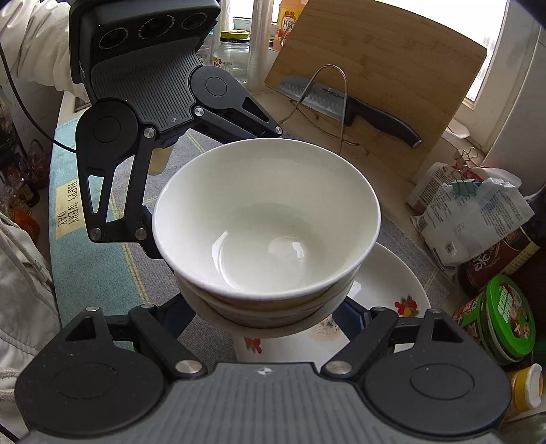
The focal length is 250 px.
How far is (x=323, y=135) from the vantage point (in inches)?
17.57

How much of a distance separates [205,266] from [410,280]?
0.18m

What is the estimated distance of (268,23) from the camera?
0.43 meters

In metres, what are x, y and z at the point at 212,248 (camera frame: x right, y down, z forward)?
(-0.028, 0.008, 0.138)

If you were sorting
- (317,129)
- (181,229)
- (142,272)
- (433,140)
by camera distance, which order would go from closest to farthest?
(181,229) → (142,272) → (433,140) → (317,129)

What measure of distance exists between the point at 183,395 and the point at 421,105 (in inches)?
15.10

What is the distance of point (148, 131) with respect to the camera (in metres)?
0.14

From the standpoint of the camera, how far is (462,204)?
0.24m

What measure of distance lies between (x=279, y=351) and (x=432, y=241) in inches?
9.70

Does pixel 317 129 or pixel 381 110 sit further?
pixel 317 129

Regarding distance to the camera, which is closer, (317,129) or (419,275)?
(419,275)

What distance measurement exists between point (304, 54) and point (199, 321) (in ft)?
1.52

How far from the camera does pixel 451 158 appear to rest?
29.4 cm

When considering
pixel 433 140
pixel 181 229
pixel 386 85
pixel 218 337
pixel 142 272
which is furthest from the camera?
pixel 386 85

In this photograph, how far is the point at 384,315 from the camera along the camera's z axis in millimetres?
85

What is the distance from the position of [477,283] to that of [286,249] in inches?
11.21

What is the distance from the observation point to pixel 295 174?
0.479 feet

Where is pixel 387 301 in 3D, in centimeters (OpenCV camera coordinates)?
(11.6, 6.3, 21.3)

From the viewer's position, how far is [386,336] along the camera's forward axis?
0.238 ft

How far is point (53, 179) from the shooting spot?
31.6cm

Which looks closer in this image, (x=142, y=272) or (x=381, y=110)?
(x=142, y=272)

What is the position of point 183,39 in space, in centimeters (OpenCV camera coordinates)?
(-5.4, -12.9, 12.5)

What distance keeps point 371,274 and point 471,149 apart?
31.9 cm
